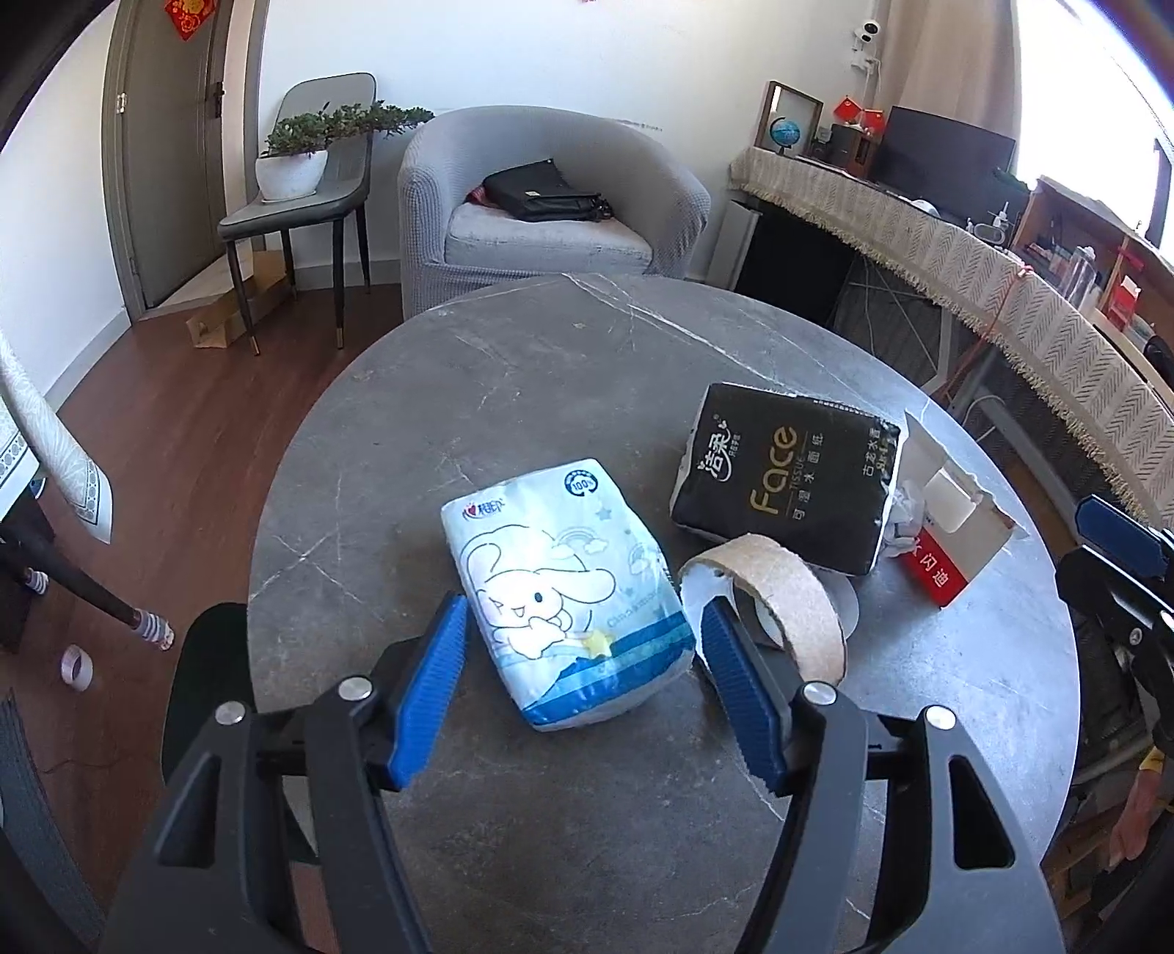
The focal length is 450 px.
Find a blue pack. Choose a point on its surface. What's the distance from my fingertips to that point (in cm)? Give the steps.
Where the fingertips would meet: pixel (582, 603), depth: about 13.1 cm
Blue pack: pixel (572, 597), depth: about 12.0 cm
Ahead = object depth - fingertip depth = 12.0 - 13.1 = -1.1 cm
Right of the fingertips: about -0.3 cm
Down from the fingertips: about -0.4 cm
Straight-line distance = sqrt(ahead^2 + right^2 + down^2) = sqrt((-1.1)^2 + (-0.3)^2 + (-0.4)^2) = 1.2 cm
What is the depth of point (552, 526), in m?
0.133
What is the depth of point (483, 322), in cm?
25.4
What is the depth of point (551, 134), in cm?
106.9
